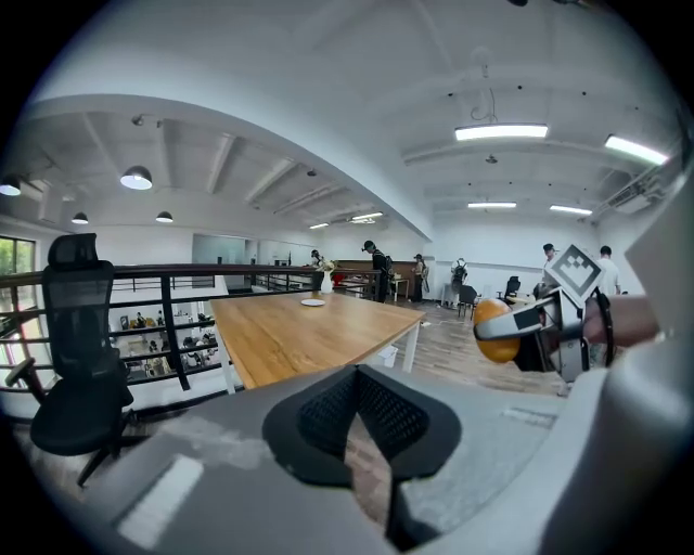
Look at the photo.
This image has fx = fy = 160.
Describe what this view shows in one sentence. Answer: A fisheye view of a bright open upper-floor room with a wooden table, a black office chair by a railing, several people in the background, and a second gripper holding an orange object on the right.
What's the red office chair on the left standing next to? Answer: The chair is black; it's by the railing.
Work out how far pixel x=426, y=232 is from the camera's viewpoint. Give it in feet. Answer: 14.8ft
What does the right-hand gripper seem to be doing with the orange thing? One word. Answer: Holding
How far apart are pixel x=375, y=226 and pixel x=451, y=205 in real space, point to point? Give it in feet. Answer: 9.2ft
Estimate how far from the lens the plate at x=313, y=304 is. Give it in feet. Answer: 3.4ft
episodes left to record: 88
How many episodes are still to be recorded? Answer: 88 episodes
